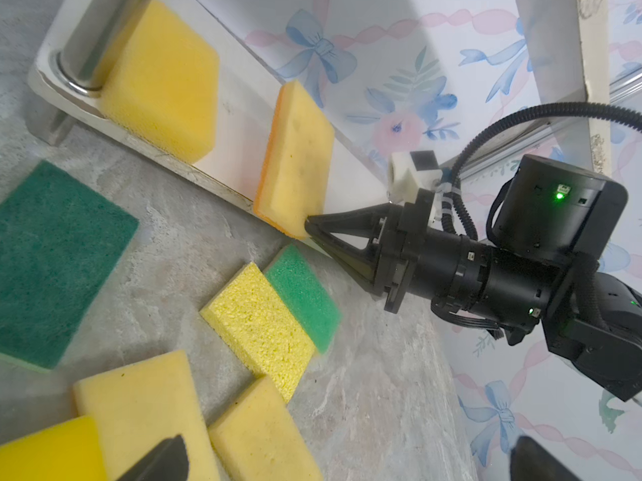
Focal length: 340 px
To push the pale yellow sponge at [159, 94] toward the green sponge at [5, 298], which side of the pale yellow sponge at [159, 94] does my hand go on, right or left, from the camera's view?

Right

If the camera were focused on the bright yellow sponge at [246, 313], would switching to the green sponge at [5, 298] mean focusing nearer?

Yes

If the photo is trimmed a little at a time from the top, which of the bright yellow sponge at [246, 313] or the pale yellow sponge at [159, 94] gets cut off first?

The pale yellow sponge

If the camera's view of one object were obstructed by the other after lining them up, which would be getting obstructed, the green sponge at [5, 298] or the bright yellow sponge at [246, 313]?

The bright yellow sponge

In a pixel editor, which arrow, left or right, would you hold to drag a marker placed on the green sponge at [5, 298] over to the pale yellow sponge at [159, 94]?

Right

